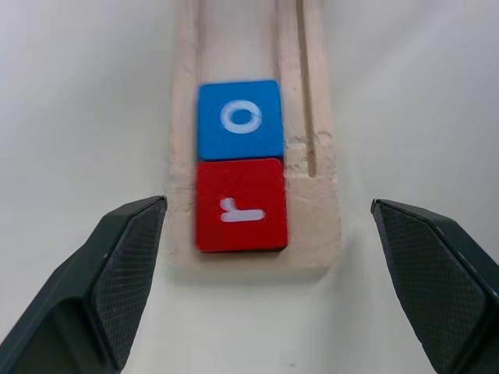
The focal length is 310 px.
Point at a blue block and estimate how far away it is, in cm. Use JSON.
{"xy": [239, 121], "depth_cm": 11.9}
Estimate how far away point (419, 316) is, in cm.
7.5
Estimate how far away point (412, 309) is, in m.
0.08
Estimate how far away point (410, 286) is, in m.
0.08
